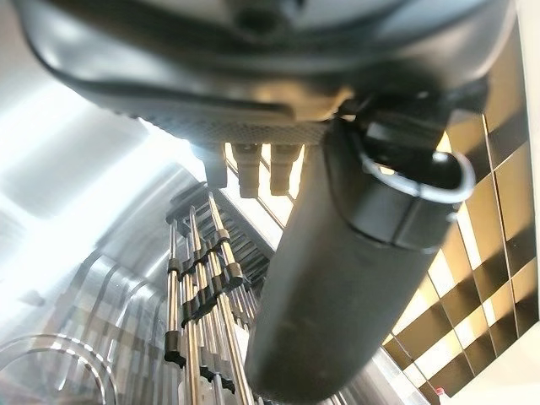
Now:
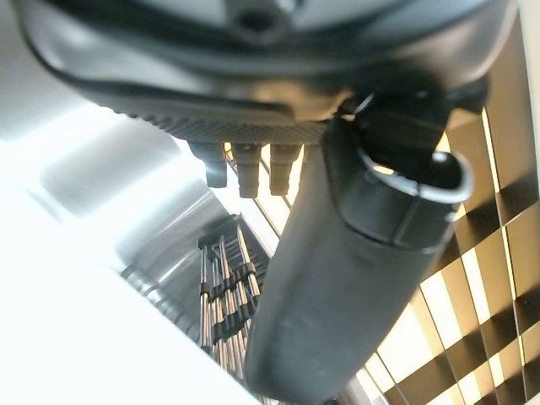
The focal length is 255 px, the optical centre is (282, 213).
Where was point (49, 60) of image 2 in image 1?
on the gripper
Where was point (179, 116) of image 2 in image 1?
on the gripper
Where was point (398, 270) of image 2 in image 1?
on the gripper
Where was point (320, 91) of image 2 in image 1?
on the gripper
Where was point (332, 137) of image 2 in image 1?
on the gripper
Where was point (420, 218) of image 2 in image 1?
on the gripper
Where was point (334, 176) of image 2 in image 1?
on the gripper
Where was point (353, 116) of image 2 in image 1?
on the gripper
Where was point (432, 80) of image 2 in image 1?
on the gripper
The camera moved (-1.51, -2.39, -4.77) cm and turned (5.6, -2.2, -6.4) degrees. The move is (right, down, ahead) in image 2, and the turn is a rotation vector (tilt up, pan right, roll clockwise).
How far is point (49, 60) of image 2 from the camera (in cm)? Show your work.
In image 1: it moves with the camera, so can't triangulate
Depth by eye ~ 5.0 cm
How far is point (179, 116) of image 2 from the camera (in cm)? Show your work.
In image 1: it moves with the camera, so can't triangulate
Depth by eye ~ 6.5 cm
